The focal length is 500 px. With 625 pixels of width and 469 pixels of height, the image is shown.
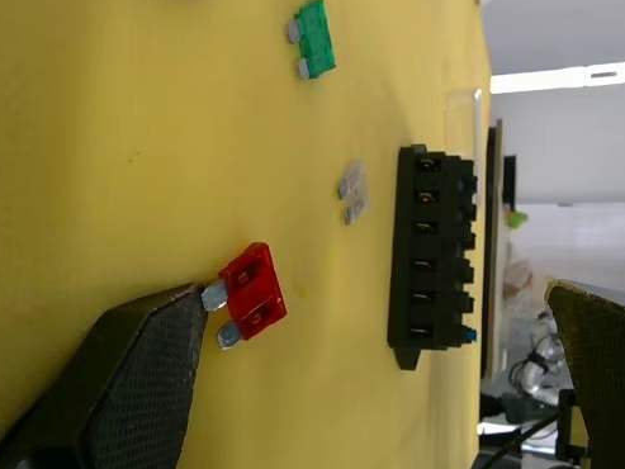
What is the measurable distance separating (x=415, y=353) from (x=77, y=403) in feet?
0.636

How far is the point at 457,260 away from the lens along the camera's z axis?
22.0cm

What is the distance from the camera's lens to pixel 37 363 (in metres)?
0.065

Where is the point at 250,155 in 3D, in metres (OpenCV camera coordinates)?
(-0.014, -0.018, 0.112)

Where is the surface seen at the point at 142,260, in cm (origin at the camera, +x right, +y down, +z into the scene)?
(-2.9, 0.4, 8.3)

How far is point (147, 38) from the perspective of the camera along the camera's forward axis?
0.274 ft

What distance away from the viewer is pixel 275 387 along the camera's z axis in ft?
0.395

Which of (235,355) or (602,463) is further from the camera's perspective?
(235,355)

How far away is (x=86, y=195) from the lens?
7.2 centimetres

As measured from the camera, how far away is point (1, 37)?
0.061m

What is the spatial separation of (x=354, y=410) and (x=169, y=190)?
0.389 feet

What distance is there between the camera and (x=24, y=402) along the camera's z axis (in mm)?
63

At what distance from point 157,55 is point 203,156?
0.020m

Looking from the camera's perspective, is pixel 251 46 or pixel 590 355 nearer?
pixel 590 355

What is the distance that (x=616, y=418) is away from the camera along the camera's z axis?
7.2 centimetres

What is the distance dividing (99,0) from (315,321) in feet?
0.319

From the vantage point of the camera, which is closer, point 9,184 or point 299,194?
point 9,184

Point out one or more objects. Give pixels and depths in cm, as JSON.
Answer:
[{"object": "red fuse", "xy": [251, 290], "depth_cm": 10.4}]
